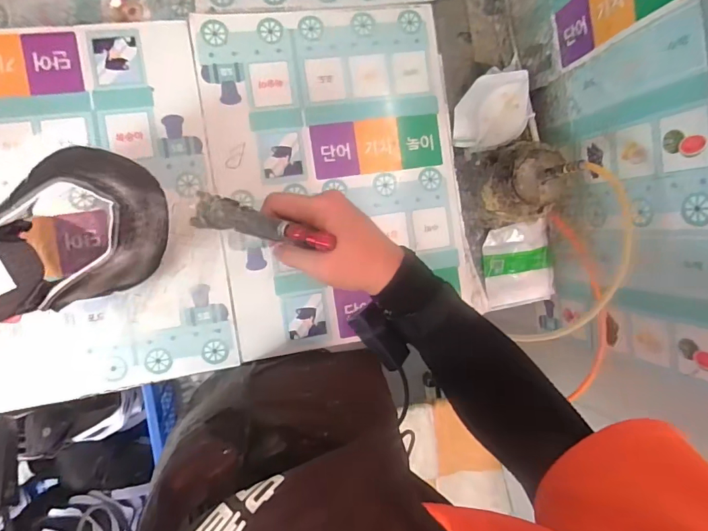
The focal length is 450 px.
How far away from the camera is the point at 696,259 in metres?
0.542

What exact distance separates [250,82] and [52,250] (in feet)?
1.270

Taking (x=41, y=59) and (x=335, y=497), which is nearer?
(x=335, y=497)

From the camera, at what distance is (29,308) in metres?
0.462

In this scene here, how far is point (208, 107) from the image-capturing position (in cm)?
68.6

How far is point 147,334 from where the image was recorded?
674 millimetres

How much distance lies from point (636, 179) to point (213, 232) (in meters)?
0.606

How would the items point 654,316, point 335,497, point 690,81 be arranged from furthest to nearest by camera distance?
point 654,316, point 690,81, point 335,497

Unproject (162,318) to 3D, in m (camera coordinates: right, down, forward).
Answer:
(-0.292, 0.080, 0.679)

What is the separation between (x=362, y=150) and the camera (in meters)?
0.727

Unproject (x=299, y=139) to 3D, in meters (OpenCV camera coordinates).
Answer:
(-0.087, -0.201, 0.710)

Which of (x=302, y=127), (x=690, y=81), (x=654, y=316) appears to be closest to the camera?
(x=690, y=81)

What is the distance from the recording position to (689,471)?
285mm

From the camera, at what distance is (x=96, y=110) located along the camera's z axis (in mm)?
655

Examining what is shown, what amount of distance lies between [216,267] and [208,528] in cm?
42.1

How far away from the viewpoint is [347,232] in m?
0.391

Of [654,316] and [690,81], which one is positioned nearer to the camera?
[690,81]

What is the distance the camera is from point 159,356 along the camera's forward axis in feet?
2.220

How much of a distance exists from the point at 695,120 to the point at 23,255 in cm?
77.0

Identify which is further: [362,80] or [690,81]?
[362,80]

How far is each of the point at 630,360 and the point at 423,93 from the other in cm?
52.7

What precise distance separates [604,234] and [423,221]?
27.4 cm

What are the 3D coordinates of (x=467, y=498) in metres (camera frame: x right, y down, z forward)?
(0.287, 0.591, 1.129)
